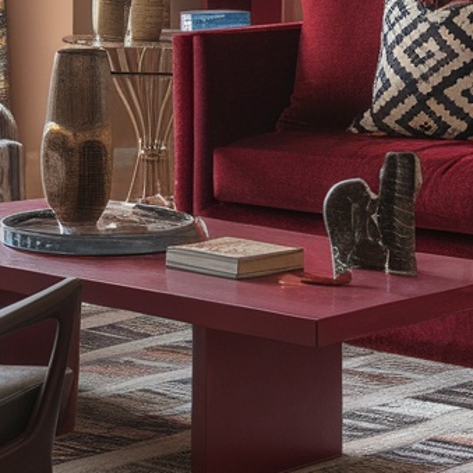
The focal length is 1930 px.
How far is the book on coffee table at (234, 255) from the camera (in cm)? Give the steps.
Edge pixels: (166, 250), (304, 265)
Physical span ≈ 25.7 cm
Apparent span = sqrt((304 - 166)^2 + (265 - 250)^2) = 139 px
Distance = focal length * physical span / apparent span = 1930 * 25.7 / 139 = 356.8 cm
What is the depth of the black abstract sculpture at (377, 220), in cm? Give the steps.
Edge pixels: (392, 152), (392, 274)
Physical span ≈ 22.9 cm
Apparent span = 274 - 152 = 122 px
Distance = focal length * physical span / apparent span = 1930 * 22.9 / 122 = 362.3 cm
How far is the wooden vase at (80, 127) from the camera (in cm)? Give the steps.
Edge pixels: (77, 46), (76, 231)
Physical span ≈ 36.4 cm
Apparent span = sqrt((77 - 76)^2 + (231 - 46)^2) = 185 px
Distance = focal length * physical span / apparent span = 1930 * 36.4 / 185 = 379.7 cm
